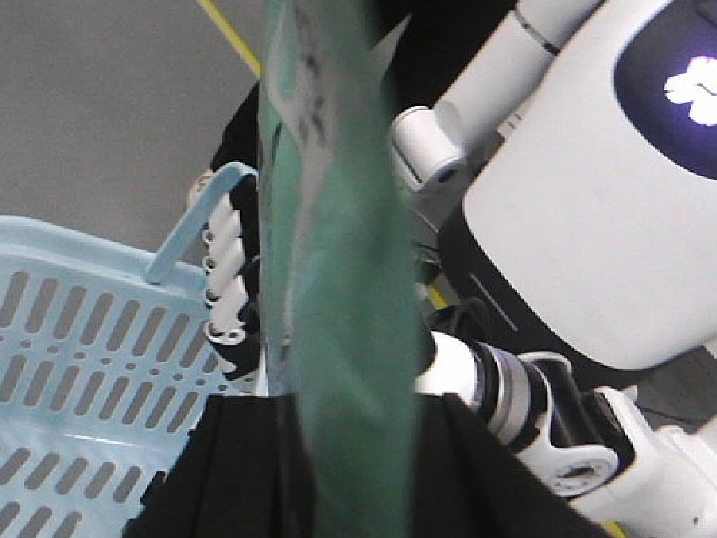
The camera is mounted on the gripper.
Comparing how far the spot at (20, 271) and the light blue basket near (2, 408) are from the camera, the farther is the light blue basket near (2, 408).
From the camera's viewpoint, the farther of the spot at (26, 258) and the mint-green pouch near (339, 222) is the spot at (26, 258).
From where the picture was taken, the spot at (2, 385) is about 468 millimetres away.
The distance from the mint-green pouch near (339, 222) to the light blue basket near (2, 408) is 471 millimetres.
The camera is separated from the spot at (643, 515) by 562 millimetres.
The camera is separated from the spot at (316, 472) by 86 millimetres.
